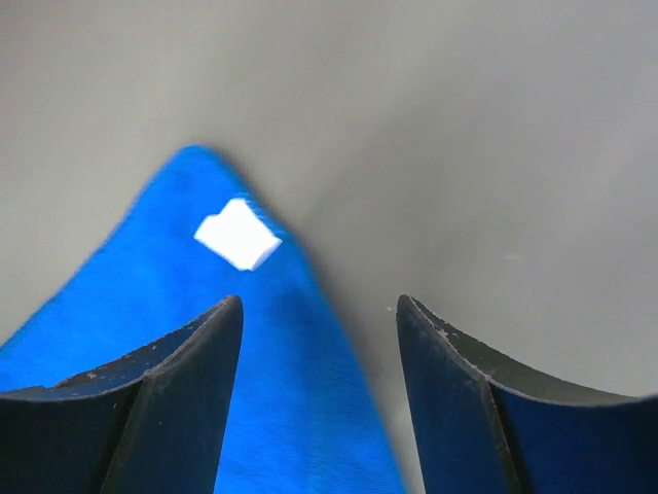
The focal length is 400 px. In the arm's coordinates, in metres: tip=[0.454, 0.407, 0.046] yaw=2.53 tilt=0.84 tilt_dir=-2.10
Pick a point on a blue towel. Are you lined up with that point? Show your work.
Blue towel: pixel (304, 431)
Spot straight below the gripper: (323, 297)
Gap right in the image ≈ -0.008 m
Gap up in the image ≈ -0.058 m
Image right, in the arm's axes = (cos(yaw), sin(yaw)) = (cos(2.53), sin(2.53)) = (-0.819, 0.574)
Image up, in the arm's axes = (-sin(yaw), cos(yaw)) = (-0.574, -0.819)
Move = gap right × image right + gap up × image up = -0.008 × (-0.819, 0.574) + (-0.058) × (-0.574, -0.819) = (0.040, 0.043) m
Target = tip + move = (0.454, 0.407) + (0.040, 0.043) = (0.494, 0.450) m
Length of the move = √(0.040² + 0.043²) = 0.059 m
Lined up (within 0.02 m)? 0.059 ≥ 0.02, so no
